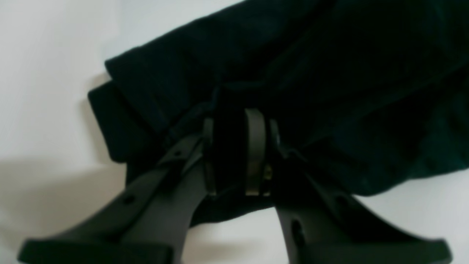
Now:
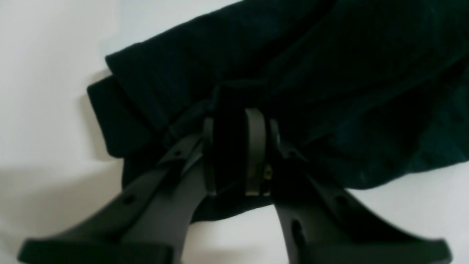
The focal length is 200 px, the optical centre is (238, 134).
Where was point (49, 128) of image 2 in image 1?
[38, 87]
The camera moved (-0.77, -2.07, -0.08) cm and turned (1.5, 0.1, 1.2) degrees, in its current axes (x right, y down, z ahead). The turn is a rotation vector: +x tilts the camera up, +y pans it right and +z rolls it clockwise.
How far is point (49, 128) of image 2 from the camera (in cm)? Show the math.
In image 1: (38, 87)
Lens distortion: small
Corrected for the turn = (38, 87) rotated by (-1.5, -0.1, -1.2) degrees = (38, 97)
Shift in y = 97 − 128 = -31 px
Pixels from centre = 97 − 134 = -37 px
Depth = (focal length × move down − pixels from centre × move ahead) ÷ shift = (200 × (-2.07) − (-37) × (-0.08)) ÷ (-31) = (-414 − 2.96) ÷ (-31) = -416.96 ÷ (-31) = 13.5 cm
